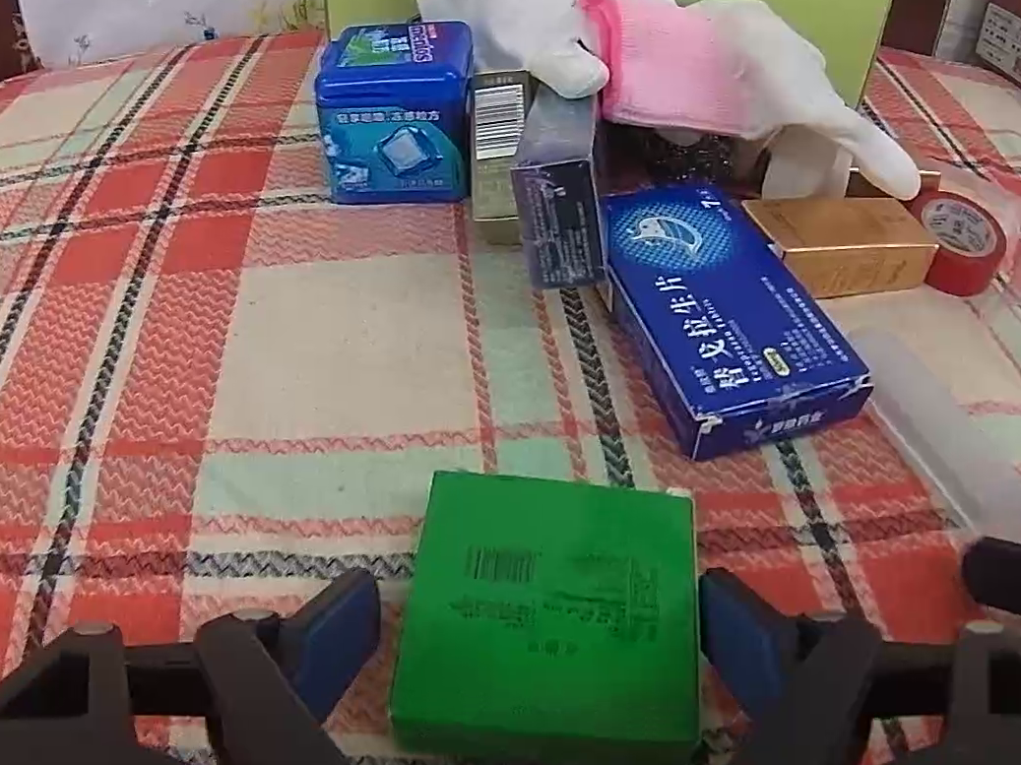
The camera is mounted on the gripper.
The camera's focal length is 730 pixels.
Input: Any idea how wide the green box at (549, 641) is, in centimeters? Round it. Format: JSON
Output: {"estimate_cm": 6}
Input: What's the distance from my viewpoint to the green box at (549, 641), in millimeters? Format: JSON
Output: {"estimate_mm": 131}
